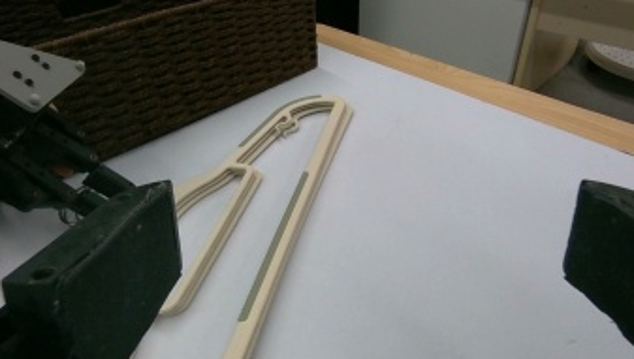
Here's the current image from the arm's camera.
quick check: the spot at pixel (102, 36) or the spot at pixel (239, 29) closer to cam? Going with the spot at pixel (102, 36).
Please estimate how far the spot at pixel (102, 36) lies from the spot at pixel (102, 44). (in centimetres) Around 0.6 cm.
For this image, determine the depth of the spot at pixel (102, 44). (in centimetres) The camera is 36.7 cm from the spot at pixel (102, 44).
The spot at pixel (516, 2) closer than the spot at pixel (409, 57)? Nope
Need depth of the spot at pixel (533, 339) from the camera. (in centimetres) About 24.3 cm.
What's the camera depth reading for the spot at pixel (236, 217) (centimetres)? Close to 34.5 cm.
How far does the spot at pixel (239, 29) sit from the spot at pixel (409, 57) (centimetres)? Around 26.7 cm, point to point.
